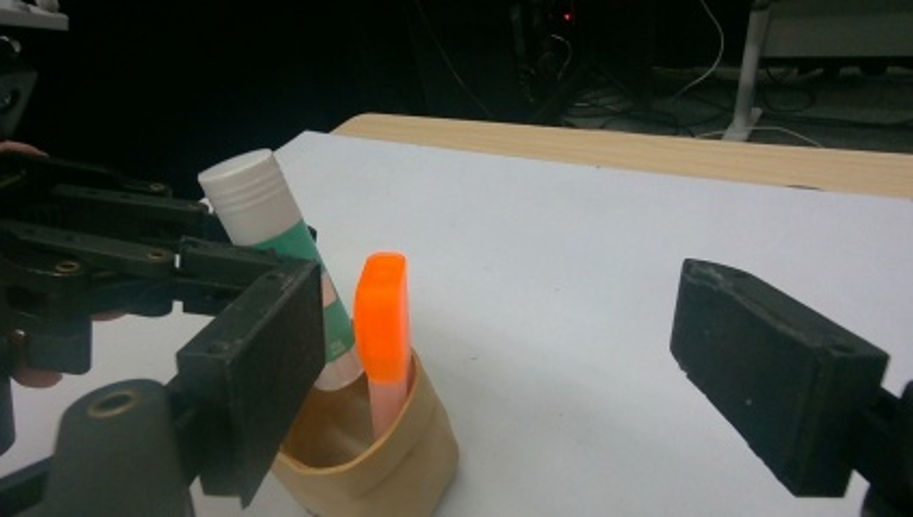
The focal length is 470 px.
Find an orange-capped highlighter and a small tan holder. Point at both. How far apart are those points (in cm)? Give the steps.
Orange-capped highlighter: at (382, 300), depth ≈ 14.7 cm
Small tan holder: at (343, 479), depth ≈ 15.4 cm
Gap across the image ≈ 6.2 cm
Depth gap = 15.4 - 14.7 = 0.7 cm
Total distance = √(gap across the image² + depth gap²) = √(6.2² + 0.7²) = 6.2 cm
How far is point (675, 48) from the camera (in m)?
1.723
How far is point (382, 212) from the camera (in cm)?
41.7
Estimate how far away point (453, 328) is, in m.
0.293
